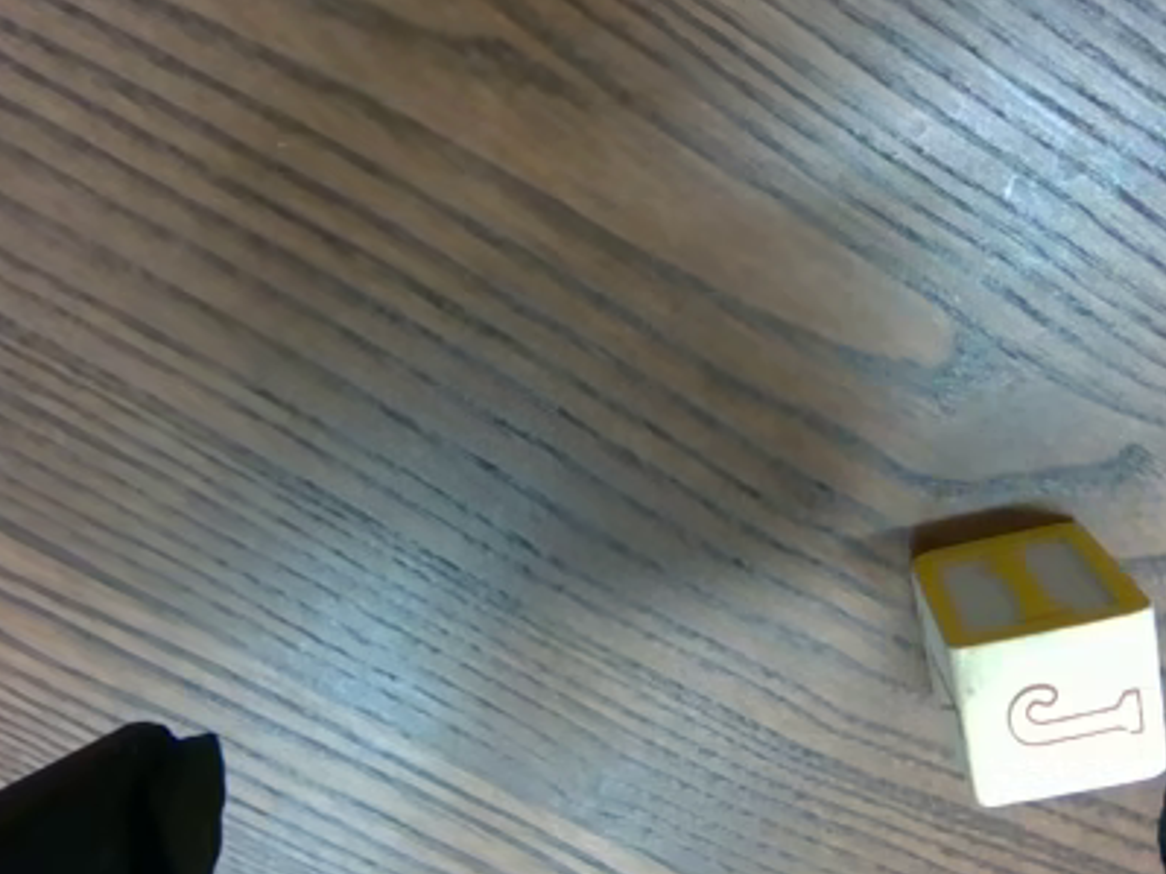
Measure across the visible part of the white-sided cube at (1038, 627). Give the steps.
Real span ≈ 4.1 cm
Edge pixels: (1020, 534), (1071, 789)
Span in the image = √((1071 − 1020)² + (789 − 534)²) = 260 px
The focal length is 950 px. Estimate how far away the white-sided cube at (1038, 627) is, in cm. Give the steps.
Distance from the camera = focal length × real span ÷ span in the image = 950 × 4.1 ÷ 260 = 15.0 cm
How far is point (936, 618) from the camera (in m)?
0.148
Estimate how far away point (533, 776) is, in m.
0.188
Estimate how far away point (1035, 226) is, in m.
0.146
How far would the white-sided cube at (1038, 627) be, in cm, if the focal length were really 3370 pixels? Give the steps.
Distance from the camera = focal length × real span ÷ span in the image = 3370 × 4.1 ÷ 260 = 53.1 cm
